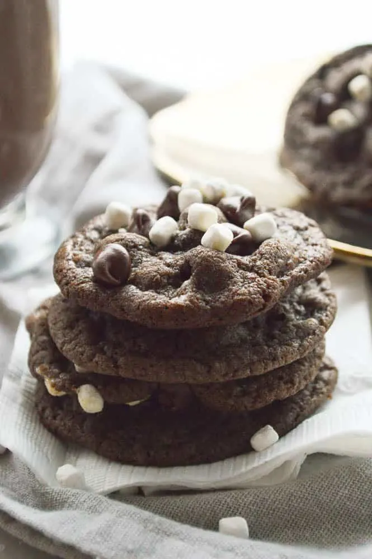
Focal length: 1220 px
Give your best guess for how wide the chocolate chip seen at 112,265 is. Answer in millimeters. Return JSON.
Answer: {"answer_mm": 12}
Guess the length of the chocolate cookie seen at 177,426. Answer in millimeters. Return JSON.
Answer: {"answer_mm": 78}
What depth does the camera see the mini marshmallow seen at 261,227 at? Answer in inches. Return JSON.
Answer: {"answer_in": 13.5}
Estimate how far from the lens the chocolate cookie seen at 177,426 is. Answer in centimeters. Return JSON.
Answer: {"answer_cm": 34.4}
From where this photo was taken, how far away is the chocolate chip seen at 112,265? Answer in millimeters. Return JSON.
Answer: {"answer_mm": 330}
